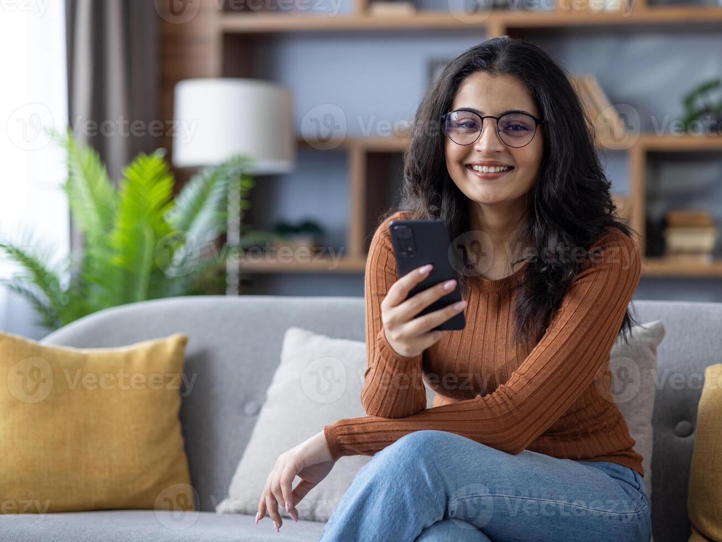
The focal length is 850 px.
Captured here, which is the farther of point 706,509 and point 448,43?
point 448,43

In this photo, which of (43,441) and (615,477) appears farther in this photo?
(43,441)

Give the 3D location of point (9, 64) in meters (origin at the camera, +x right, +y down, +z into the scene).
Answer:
(-1.19, -0.69, 2.87)

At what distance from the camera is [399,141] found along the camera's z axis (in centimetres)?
341

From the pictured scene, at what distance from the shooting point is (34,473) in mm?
1707

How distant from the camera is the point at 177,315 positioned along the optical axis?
6.63 ft

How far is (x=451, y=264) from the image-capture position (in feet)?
3.91

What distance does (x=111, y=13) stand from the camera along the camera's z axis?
10.8 ft

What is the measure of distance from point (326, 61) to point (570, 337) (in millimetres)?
2683

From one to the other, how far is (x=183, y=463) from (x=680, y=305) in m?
1.11

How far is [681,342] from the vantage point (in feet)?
5.71

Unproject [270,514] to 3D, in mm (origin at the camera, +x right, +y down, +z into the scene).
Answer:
(-141, 378, 1322)

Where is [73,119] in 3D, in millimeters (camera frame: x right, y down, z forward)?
(-1067, -560, 3151)

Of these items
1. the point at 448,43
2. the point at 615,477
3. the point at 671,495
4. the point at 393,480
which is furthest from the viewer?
the point at 448,43

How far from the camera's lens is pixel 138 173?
281cm

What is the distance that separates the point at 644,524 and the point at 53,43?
2674 mm

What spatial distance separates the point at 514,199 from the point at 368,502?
62 cm

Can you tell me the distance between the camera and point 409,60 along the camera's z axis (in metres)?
3.66

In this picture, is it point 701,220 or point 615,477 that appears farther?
point 701,220

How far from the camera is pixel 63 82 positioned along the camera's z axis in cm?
314

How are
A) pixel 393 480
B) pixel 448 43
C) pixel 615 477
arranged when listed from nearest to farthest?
pixel 393 480 → pixel 615 477 → pixel 448 43

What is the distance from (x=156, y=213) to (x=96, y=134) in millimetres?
643

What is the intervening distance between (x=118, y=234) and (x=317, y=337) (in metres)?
1.14
